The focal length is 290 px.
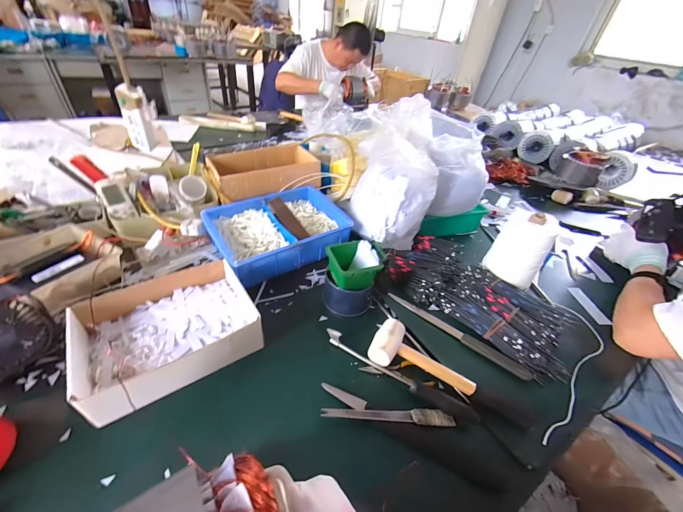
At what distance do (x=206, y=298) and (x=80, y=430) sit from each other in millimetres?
233

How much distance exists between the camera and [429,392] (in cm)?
45.7

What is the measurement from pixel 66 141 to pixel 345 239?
78.3cm

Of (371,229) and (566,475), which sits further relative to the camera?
(566,475)

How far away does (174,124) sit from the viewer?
4.394 feet

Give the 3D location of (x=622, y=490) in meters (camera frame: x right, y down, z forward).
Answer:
(0.667, 0.556, 0.695)

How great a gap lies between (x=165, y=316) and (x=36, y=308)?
7.30 inches

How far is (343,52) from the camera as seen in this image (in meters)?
1.737

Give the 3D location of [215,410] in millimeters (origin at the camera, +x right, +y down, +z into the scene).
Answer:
(-176, 217, 410)

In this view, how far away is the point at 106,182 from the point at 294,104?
1704mm

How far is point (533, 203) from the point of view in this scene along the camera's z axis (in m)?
1.127

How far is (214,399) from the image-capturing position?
0.416 m

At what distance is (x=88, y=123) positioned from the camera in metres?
1.183

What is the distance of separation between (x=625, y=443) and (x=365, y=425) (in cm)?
81.2

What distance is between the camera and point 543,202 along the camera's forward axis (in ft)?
3.787

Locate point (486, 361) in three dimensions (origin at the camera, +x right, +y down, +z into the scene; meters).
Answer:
(0.260, 0.190, 0.525)

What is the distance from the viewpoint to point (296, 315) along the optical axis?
0.572 metres

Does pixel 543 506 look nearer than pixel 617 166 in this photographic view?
Yes

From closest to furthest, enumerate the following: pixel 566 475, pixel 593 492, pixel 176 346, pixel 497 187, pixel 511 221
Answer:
1. pixel 176 346
2. pixel 511 221
3. pixel 593 492
4. pixel 566 475
5. pixel 497 187

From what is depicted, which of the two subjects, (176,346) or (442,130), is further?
(442,130)

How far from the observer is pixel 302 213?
2.461ft

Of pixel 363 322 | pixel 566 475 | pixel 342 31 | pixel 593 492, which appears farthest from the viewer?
pixel 342 31

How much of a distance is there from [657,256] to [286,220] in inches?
35.69
